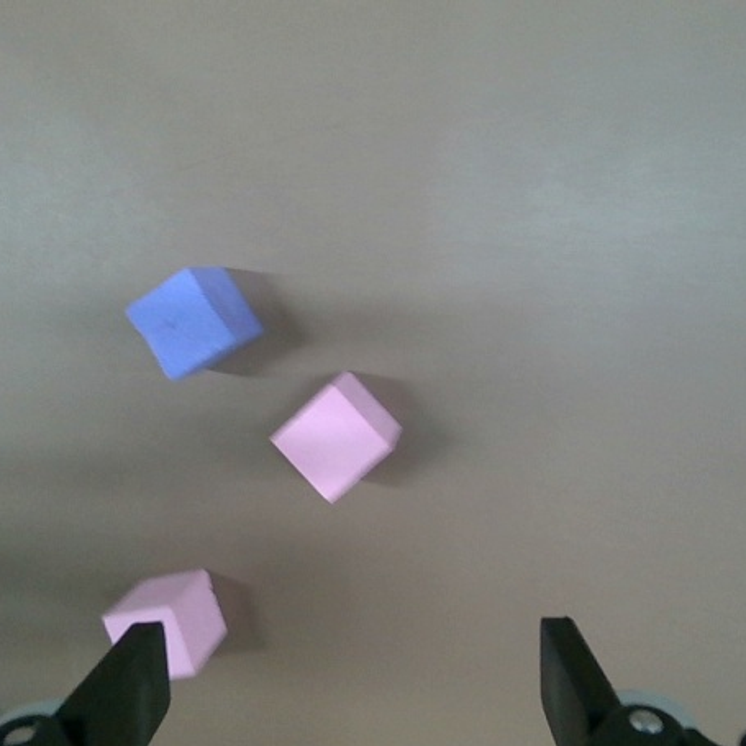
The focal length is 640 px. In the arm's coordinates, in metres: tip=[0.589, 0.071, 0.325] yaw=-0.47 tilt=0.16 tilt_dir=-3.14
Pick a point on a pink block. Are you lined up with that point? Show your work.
Pink block: at (345, 433)
Going straight down, the gripper lands at: (440, 394)
Gap right in the image ≈ -0.062 m
Gap up in the image ≈ -0.017 m
Image right, in the arm's axes = (cos(yaw), sin(yaw)) = (cos(-0.47), sin(-0.47)) = (0.892, -0.453)
Image up, in the arm's axes = (-sin(yaw), cos(yaw)) = (0.453, 0.892)
Move = gap right × image right + gap up × image up = -0.062 × (0.892, -0.453) + (-0.017) × (0.453, 0.892) = (-0.063, 0.013) m
Target = tip + move = (0.589, 0.071) + (-0.063, 0.013) = (0.526, 0.084) m
Distance to move = √((-0.063)² + 0.013²) = 0.064 m
Lined up (within 0.02 m)? 0.064 ≥ 0.02, so no
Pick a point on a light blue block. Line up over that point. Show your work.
Light blue block: at (194, 318)
Going straight down, the gripper lands at: (440, 394)
Gap right in the image ≈ -0.161 m
Gap up in the image ≈ 0.062 m
Image right, in the arm's axes = (cos(yaw), sin(yaw)) = (cos(-0.47), sin(-0.47)) = (0.892, -0.453)
Image up, in the arm's axes = (-sin(yaw), cos(yaw)) = (0.453, 0.892)
Move = gap right × image right + gap up × image up = -0.161 × (0.892, -0.453) + 0.062 × (0.453, 0.892) = (-0.116, 0.128) m
Target = tip + move = (0.589, 0.071) + (-0.116, 0.128) = (0.473, 0.199) m
Distance to move = √((-0.116)² + 0.128²) = 0.173 m
Lined up before moving (within 0.02 m)? 0.173 ≥ 0.02, so no
